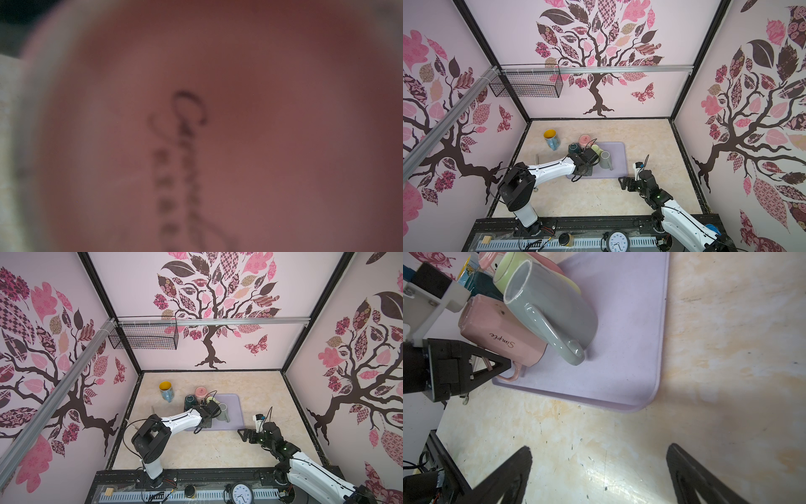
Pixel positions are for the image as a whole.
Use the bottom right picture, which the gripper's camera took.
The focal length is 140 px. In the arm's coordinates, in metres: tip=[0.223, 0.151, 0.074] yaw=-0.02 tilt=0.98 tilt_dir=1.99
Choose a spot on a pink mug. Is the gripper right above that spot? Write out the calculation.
Pink mug: pixel (501, 339)
Spot straight below the gripper: (634, 447)
Gap right in the picture ≈ -0.173 m
Gap up in the picture ≈ 0.139 m
Picture right, in the arm's axes = (cos(yaw), sin(yaw)) = (cos(-0.02), sin(-0.02)) = (1.000, -0.020)
Picture up, in the arm's axes = (-sin(yaw), cos(yaw)) = (0.020, 1.000)
Move = gap right × picture right + gap up × picture up = -0.173 × (1.000, -0.020) + 0.139 × (0.020, 1.000) = (-0.170, 0.142) m
Target = tip + move = (0.223, 0.151) + (-0.170, 0.142) = (0.053, 0.293) m
Length of the move = √((-0.170)² + 0.142²) = 0.222 m
Lined up (within 0.02 m)? 0.222 ≥ 0.02, so no
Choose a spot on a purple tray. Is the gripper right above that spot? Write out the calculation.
Purple tray: pixel (620, 339)
Spot straight below the gripper: (634, 447)
Gap right in the picture ≈ -0.004 m
Gap up in the picture ≈ 0.121 m
Picture right, in the arm's axes = (cos(yaw), sin(yaw)) = (cos(-0.02), sin(-0.02)) = (1.000, -0.020)
Picture up, in the arm's axes = (-sin(yaw), cos(yaw)) = (0.020, 1.000)
Move = gap right × picture right + gap up × picture up = -0.004 × (1.000, -0.020) + 0.121 × (0.020, 1.000) = (-0.002, 0.121) m
Target = tip + move = (0.223, 0.151) + (-0.002, 0.121) = (0.221, 0.272) m
Length of the move = √((-0.002)² + 0.121²) = 0.121 m
Lined up (within 0.02 m)? 0.121 ≥ 0.02, so no
